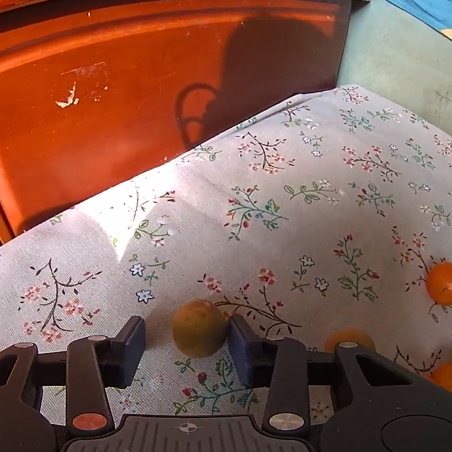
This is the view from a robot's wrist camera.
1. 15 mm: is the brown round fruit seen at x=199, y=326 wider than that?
Yes
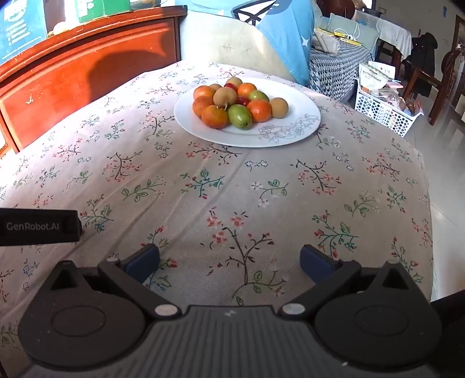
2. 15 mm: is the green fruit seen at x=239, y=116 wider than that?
Yes
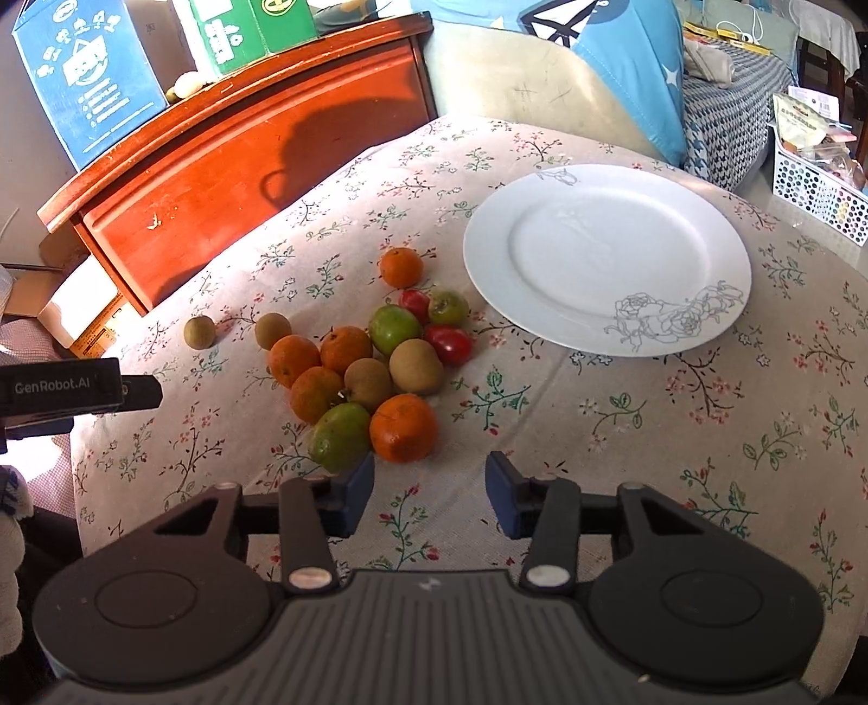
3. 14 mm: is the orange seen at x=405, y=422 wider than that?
Yes
